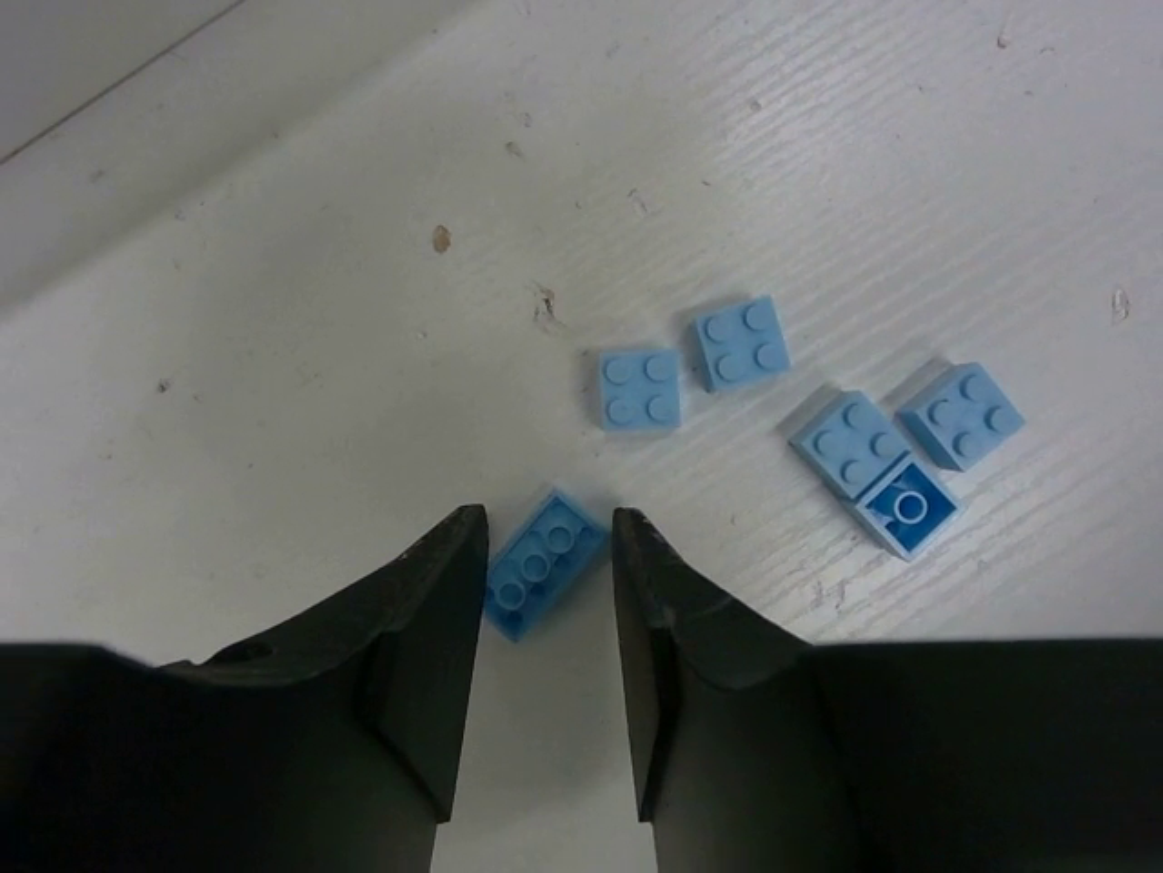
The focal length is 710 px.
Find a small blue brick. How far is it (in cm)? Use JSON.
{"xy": [542, 559], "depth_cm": 15.1}
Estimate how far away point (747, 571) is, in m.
0.15
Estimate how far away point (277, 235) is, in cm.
15.3
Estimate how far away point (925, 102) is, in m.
0.15
